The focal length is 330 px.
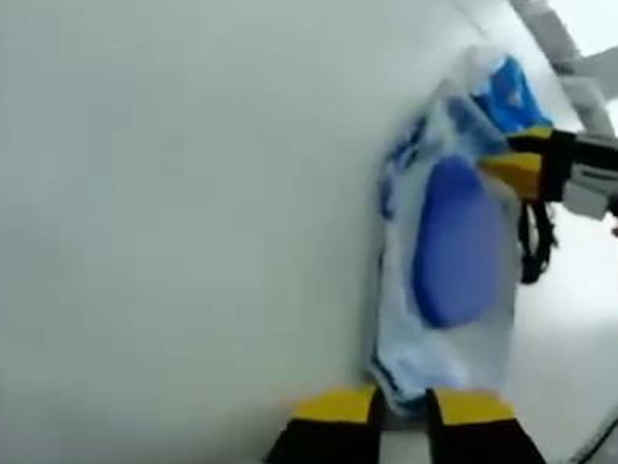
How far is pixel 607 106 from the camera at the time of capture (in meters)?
1.709

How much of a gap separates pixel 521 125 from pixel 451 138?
0.185 metres

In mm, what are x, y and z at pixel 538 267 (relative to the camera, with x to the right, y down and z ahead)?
(203, 31, 248)

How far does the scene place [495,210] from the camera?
0.205m

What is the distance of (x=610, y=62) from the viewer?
1.687 metres

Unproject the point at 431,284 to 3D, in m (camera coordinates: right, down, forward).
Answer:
(0.058, 0.025, 0.152)

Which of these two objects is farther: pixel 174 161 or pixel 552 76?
pixel 552 76

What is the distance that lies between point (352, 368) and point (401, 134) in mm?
130

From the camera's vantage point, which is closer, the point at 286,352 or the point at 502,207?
the point at 286,352

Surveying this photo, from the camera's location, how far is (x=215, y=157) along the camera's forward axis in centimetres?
11.8

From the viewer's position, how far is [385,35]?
0.208 m

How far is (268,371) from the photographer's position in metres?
0.108

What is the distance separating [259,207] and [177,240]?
34mm

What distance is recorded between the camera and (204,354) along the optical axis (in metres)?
0.098

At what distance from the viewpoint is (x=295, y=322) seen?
0.119 metres

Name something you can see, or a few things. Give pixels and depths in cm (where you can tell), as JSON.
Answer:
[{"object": "round white table", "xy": [119, 191], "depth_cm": 9.5}, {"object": "long clear wipes pack", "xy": [450, 246]}]

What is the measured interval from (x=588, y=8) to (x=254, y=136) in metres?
3.973

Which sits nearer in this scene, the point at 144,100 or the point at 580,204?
the point at 144,100
